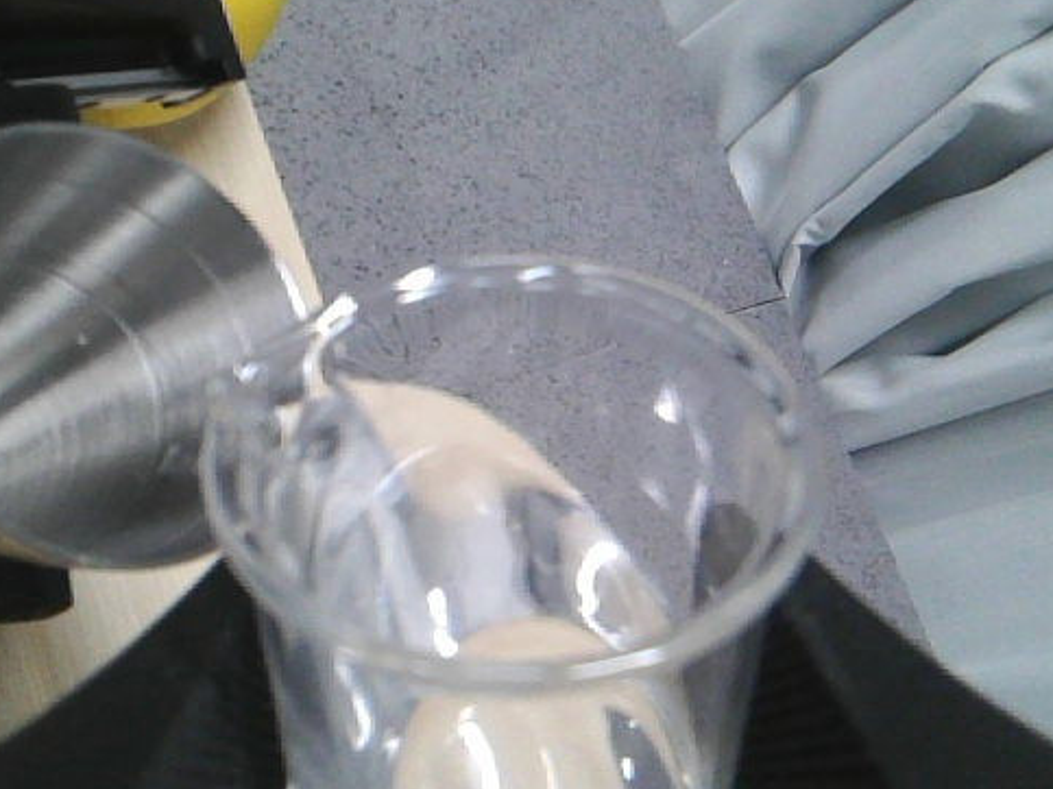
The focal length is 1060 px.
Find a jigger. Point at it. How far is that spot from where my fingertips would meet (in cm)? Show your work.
Where the fingertips would meet: pixel (526, 584), depth ≈ 11.7 cm
Jigger: pixel (64, 280), depth ≈ 12.0 cm
Ahead = object depth - fingertip depth = 12.0 - 11.7 = 0.3 cm
Right of the fingertips ≈ -5.2 cm
Down from the fingertips ≈ -3.3 cm
Straight-line distance = √(ahead² + right² + down²) = √(0.3² + (-5.2)² + (-3.3)²) = 6.2 cm
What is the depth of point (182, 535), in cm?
11.1
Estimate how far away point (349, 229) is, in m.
0.34
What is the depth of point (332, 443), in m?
0.10
